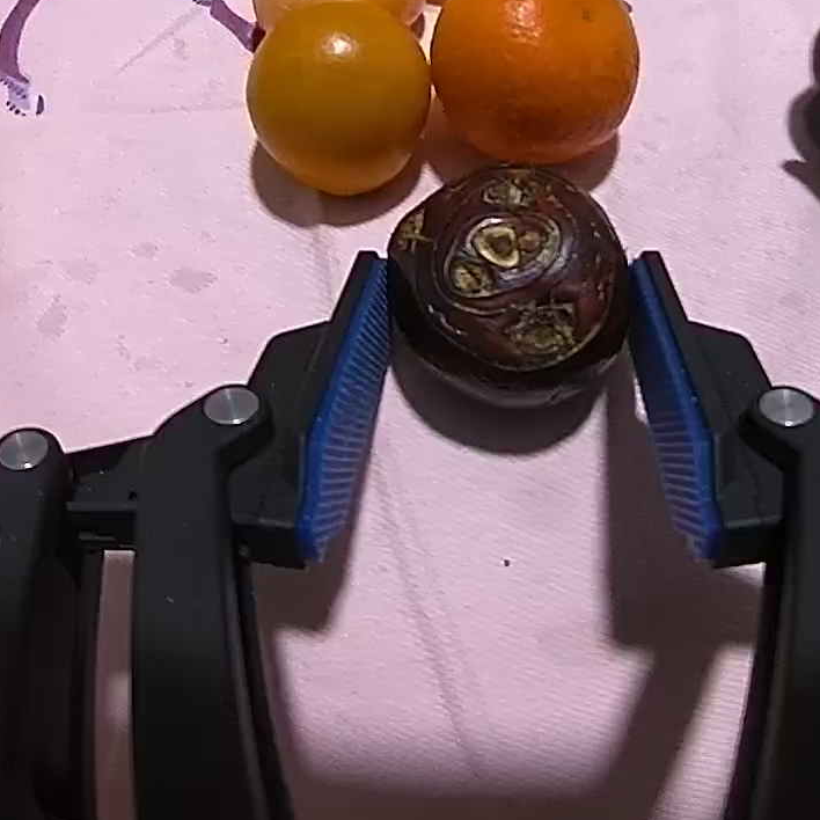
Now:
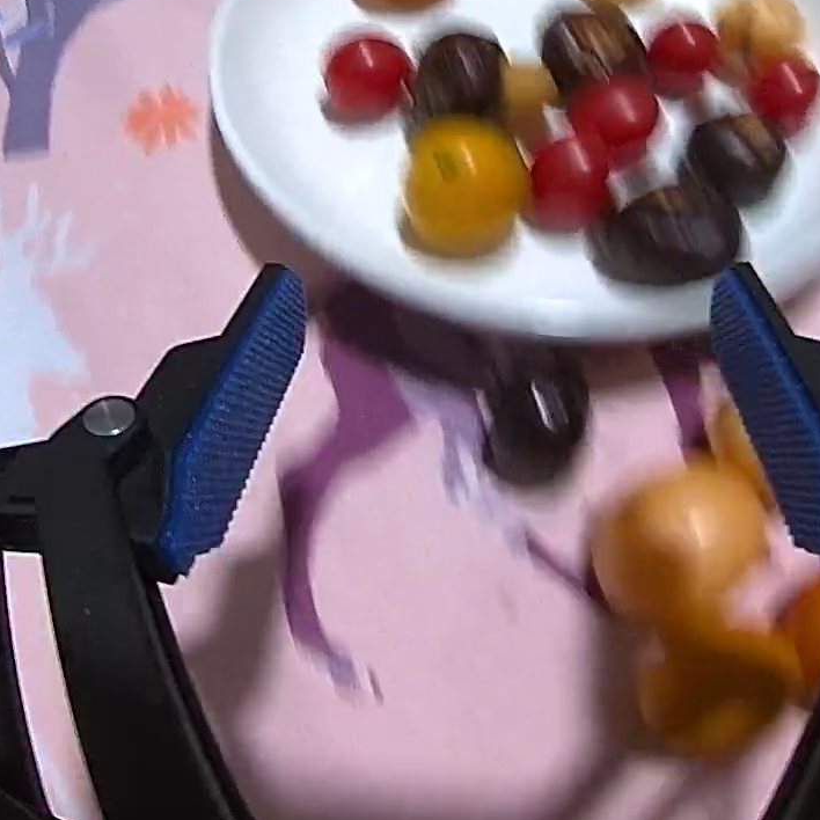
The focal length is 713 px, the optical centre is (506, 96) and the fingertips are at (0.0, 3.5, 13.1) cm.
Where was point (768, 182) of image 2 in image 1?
out of view
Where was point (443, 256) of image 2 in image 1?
out of view
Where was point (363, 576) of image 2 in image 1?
[66, 23]
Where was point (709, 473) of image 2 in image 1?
out of view
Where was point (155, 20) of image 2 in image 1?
out of view
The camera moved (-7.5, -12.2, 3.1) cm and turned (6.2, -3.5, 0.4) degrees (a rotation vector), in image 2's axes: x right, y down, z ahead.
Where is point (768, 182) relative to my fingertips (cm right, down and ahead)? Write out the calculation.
In image 1: out of view, so can't triangulate
Depth ≈ 22.4 cm
Right of the camera ≈ 8.7 cm
Down from the camera ≈ 2.8 cm
Offset = (right, down, depth) - fingertips = (8.7, 2.8, 22.4) - (0.0, 3.5, 13.1) = (8.7, -0.7, 9.3) cm
Is that point where the fingertips would close? no
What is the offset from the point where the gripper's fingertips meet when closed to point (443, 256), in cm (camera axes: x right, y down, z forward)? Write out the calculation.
In image 1: out of view, so can't triangulate
Depth ≈ 21.0 cm
Right of the camera = (x - centre x) · depth / focal length = (443 - 506) · 21.0 / 713 = -1.9 cm
Down from the camera = (y - centre y) · depth / focal length = (256 - 96) · 21.0 / 713 = 4.7 cm
Offset = (right, down, depth) - fingertips = (-1.9, 4.7, 21.0) - (0.0, 3.5, 13.1) = (-1.9, 1.2, 7.9) cm
Is that point where the fingertips would close? no
